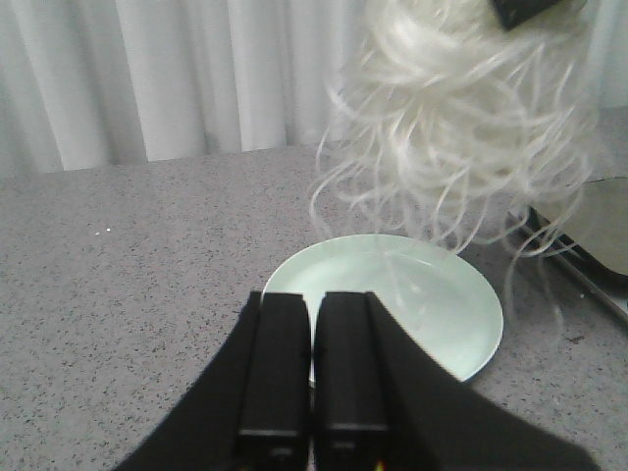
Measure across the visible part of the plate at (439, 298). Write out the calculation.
Actual span ≈ 18.2 cm
Edge pixels: (281, 264), (502, 328)
Span in pixels = √((502 − 281)² + (328 − 264)²) = 230 px
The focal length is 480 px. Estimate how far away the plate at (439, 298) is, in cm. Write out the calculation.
Depth = focal length × actual span / span in pixels = 480 × 18.2 / 230 = 38.0 cm
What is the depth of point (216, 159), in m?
0.68
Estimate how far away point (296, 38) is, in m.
0.66
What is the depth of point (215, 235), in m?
0.50
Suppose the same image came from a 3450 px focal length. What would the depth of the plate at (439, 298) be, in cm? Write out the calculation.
Depth = focal length × actual span / span in pixels = 3450 × 18.2 / 230 = 273.0 cm
